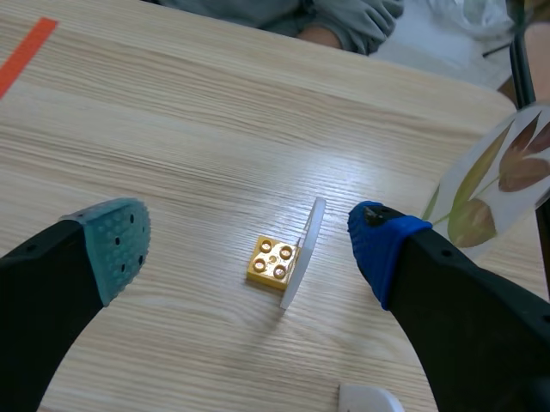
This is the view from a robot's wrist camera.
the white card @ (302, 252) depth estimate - 184 millimeters
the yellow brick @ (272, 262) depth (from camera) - 260 millimeters
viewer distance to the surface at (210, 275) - 269 millimeters
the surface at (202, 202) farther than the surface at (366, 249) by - 182 millimeters
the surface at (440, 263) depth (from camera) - 83 millimeters
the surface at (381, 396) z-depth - 179 millimeters
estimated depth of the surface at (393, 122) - 366 millimeters
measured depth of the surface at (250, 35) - 392 millimeters
